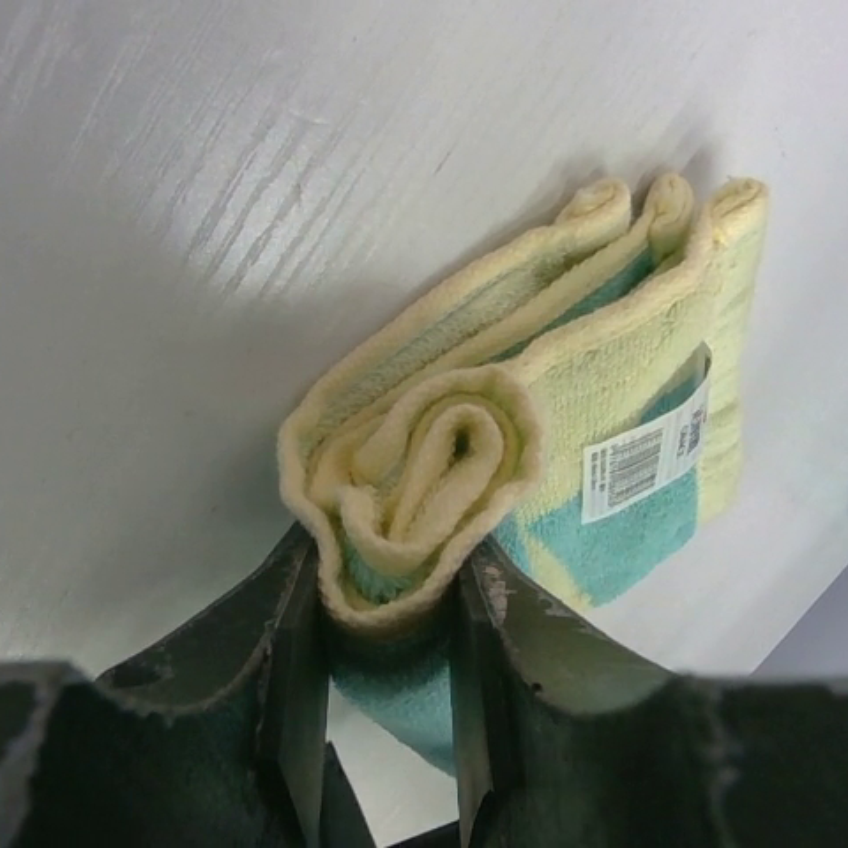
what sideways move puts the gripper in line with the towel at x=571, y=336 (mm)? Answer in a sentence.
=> The lateral shift required before the jaws line up with the towel at x=571, y=336 is 33 mm right.
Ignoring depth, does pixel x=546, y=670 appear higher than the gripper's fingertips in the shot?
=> No.
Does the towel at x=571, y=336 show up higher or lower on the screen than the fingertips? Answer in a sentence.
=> The towel at x=571, y=336 is higher in the image.
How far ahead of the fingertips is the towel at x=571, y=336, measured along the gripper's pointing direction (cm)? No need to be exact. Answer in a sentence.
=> For the fingertips to be even with the towel at x=571, y=336, the arm must advance 2 cm.
